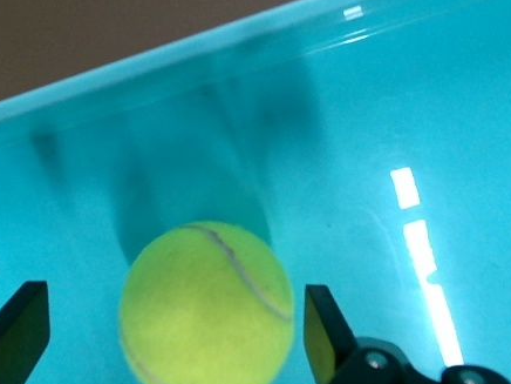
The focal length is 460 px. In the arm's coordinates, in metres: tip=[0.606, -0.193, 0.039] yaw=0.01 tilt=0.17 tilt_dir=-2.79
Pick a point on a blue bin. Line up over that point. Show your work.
Blue bin: pixel (386, 122)
Going straight down, the gripper lands at: (180, 296)
Gap right in the image: about 0.076 m
Gap up in the image: about 0.058 m
Image right, in the arm's axes = (cos(yaw), sin(yaw)) = (cos(0.01), sin(0.01)) = (1.000, 0.010)
Image up, in the arm's axes = (-sin(yaw), cos(yaw)) = (-0.010, 1.000)
Move = gap right * image right + gap up * image up = 0.076 * (1.000, 0.010) + 0.058 * (-0.010, 1.000) = (0.075, 0.059) m
Target = tip + move = (0.606, -0.193) + (0.075, 0.059) = (0.681, -0.134) m
Length of the move = sqrt(0.075^2 + 0.059^2) = 0.095 m
Lined up before the move (within 0.02 m)? 0.095 >= 0.02, so no
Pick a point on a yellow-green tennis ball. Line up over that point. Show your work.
Yellow-green tennis ball: pixel (205, 310)
Going straight down, the gripper lands at: (180, 296)
Gap right in the image: about 0.013 m
Gap up in the image: about 0.010 m, ignoring height (the point only appears below the landing spot because of the viewpoint)
Image right, in the arm's axes = (cos(yaw), sin(yaw)) = (cos(0.01), sin(0.01)) = (1.000, 0.010)
Image up, in the arm's axes = (-sin(yaw), cos(yaw)) = (-0.010, 1.000)
Move = gap right * image right + gap up * image up = 0.013 * (1.000, 0.010) + 0.010 * (-0.010, 1.000) = (0.013, 0.010) m
Target = tip + move = (0.606, -0.193) + (0.013, 0.010) = (0.619, -0.183) m
Length of the move = sqrt(0.013^2 + 0.010^2) = 0.016 m
Lined up before the move (within 0.02 m)? 0.016 < 0.02, so yes
